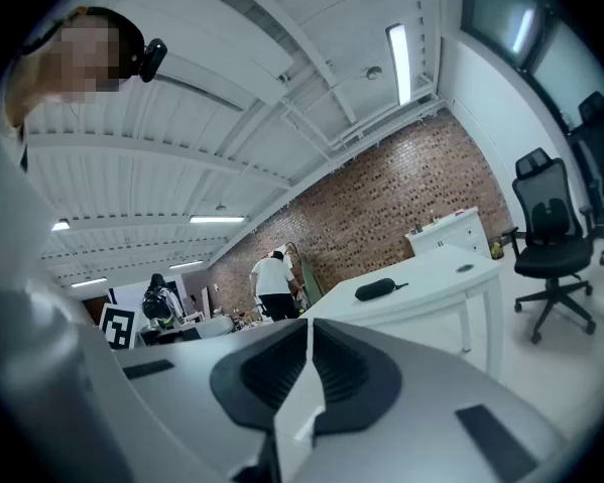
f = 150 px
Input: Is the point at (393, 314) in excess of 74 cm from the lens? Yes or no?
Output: no
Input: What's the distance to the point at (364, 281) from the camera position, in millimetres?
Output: approx. 871 mm
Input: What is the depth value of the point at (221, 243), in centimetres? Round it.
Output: approx. 472 cm
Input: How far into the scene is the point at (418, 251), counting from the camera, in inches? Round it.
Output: approx. 66 in
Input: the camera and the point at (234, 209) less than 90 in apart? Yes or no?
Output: no
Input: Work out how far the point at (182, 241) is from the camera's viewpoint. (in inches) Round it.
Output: approx. 147 in
